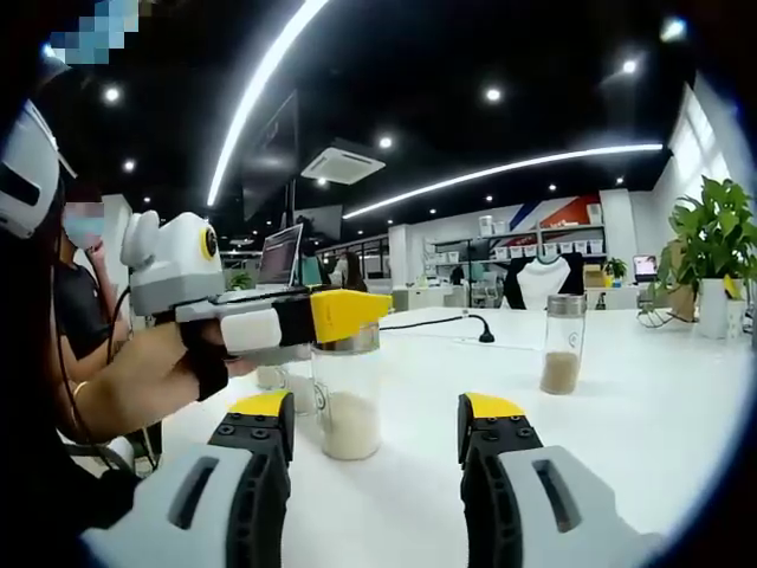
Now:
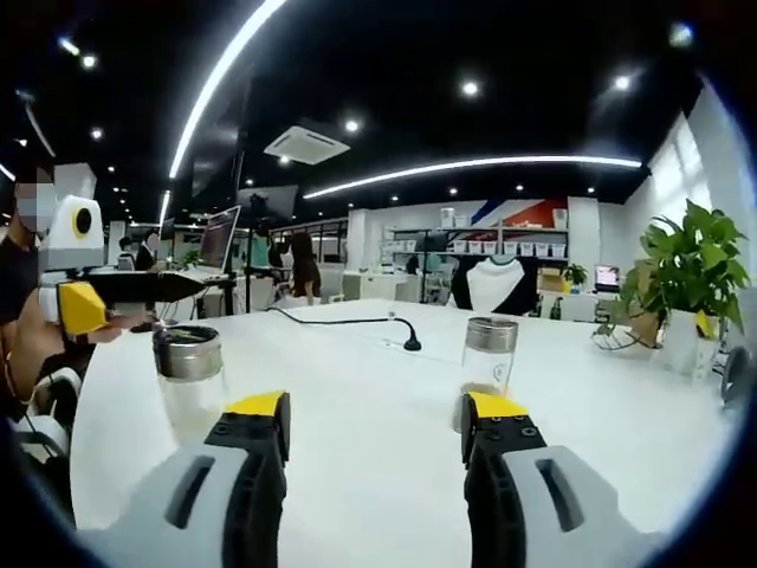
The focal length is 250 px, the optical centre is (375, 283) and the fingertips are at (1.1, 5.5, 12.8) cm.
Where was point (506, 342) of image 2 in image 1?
[579, 308]
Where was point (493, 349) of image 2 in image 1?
[569, 315]
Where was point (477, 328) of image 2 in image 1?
[557, 300]
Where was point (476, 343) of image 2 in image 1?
[555, 312]
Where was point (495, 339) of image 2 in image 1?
[569, 307]
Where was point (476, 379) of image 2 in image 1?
[555, 348]
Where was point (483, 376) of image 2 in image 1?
[560, 345]
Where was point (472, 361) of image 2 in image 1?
[552, 331]
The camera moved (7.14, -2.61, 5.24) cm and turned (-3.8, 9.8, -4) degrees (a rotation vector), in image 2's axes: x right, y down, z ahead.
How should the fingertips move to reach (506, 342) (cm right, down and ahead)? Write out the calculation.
Same point in image 1: (579, 308)
Lens distortion: too large to triangulate
Depth by eye ≈ 20.5 cm
Right of the camera ≈ 12.2 cm
Down from the camera ≈ 5.5 cm
Offset = (right, down, depth) - fingertips = (12.2, 5.5, 20.5) - (1.1, 5.5, 12.8) = (11.1, 0.0, 7.7) cm
Between the fingers? no
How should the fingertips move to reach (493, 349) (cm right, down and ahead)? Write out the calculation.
Same point in image 1: (569, 315)
Lens distortion: too large to triangulate
Depth by eye ≈ 20.7 cm
Right of the camera ≈ 10.9 cm
Down from the camera ≈ 6.1 cm
Offset = (right, down, depth) - fingertips = (10.9, 6.1, 20.7) - (1.1, 5.5, 12.8) = (9.8, 0.6, 7.9) cm
Between the fingers? no
